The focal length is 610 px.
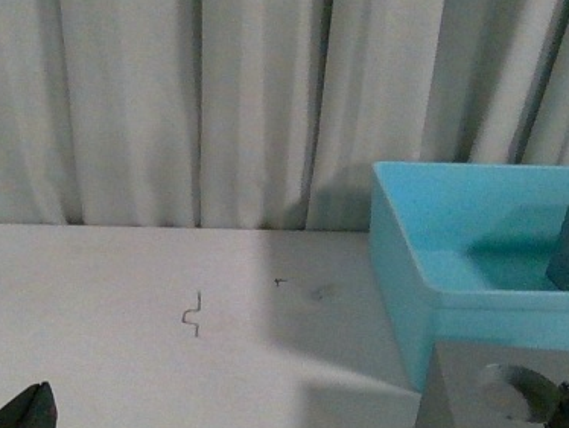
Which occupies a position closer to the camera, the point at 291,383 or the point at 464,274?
the point at 291,383

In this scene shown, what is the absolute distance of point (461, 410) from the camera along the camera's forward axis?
0.35 m

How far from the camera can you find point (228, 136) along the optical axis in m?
0.63

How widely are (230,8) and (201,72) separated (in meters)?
0.07

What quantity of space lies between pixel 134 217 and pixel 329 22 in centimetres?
29.4

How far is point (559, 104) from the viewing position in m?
0.65

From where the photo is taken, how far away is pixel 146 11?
57.0cm

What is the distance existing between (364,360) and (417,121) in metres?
0.26

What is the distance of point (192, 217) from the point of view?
2.266ft

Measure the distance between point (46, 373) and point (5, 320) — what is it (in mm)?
88

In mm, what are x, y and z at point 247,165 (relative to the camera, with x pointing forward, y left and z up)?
(650, 41, 51)

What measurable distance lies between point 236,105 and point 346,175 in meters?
0.14

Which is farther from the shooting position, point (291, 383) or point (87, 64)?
point (87, 64)

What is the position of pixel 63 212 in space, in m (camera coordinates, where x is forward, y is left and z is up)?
(0.679, 0.253, 0.002)

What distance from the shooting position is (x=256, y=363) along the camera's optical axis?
1.629ft

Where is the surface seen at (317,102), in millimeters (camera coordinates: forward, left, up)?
(634, -32, 112)

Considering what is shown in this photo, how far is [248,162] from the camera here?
2.127 feet

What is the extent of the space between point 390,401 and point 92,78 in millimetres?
406

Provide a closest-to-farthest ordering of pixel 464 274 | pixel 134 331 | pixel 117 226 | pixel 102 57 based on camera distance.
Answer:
1. pixel 134 331
2. pixel 102 57
3. pixel 464 274
4. pixel 117 226

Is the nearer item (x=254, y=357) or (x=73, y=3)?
(x=254, y=357)

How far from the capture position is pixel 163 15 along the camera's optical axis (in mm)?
577

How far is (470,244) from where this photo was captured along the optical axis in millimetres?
670

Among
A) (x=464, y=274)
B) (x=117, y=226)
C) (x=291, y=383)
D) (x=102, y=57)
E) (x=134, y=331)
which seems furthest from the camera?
(x=117, y=226)
